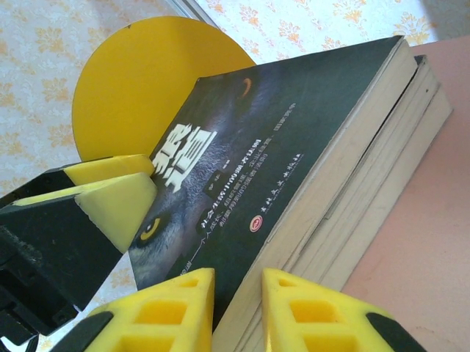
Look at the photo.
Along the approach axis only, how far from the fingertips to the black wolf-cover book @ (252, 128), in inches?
2.7 in
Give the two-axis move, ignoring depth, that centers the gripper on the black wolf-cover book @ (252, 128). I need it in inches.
0.3 in right, then 1.2 in up
